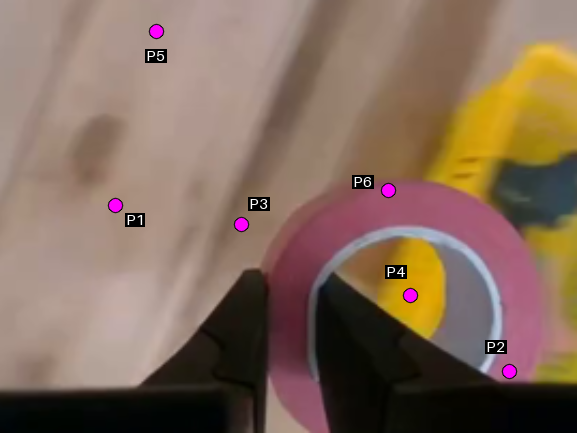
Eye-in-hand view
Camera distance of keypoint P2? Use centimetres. About 10.0cm from the camera.
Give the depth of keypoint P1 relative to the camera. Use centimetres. Looks like 20.1cm.
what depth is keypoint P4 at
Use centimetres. It's 20.0cm away.
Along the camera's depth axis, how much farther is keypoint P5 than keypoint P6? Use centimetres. Looks like 9.9cm.
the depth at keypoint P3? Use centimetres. Around 21.5cm.
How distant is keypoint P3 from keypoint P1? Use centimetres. About 5.8cm, straight-line.
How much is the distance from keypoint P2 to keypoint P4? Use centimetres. Close to 10.0cm.
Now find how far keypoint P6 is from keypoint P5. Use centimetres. Somewhere around 14.9cm.
